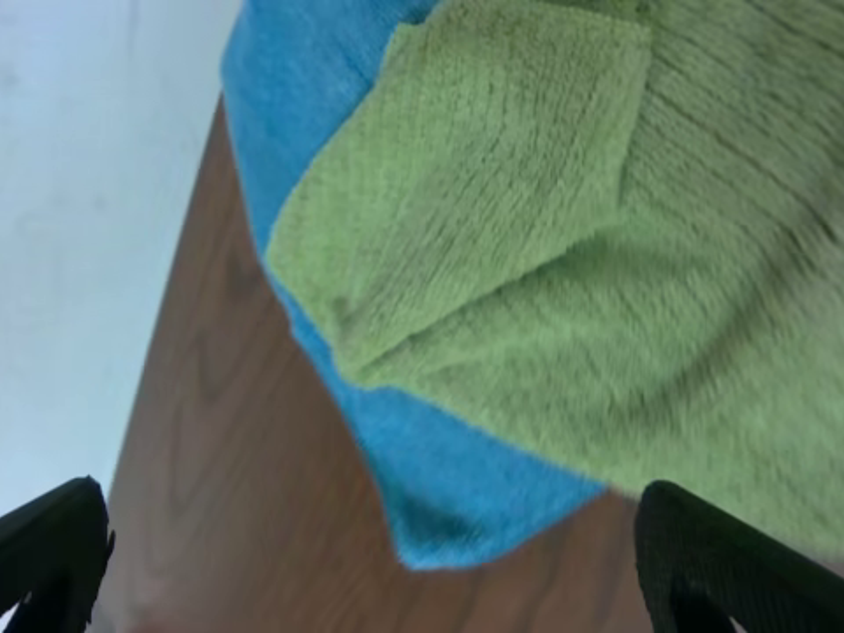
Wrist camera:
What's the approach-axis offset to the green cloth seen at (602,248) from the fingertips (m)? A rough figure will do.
around 0.11 metres
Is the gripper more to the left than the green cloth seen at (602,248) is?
yes
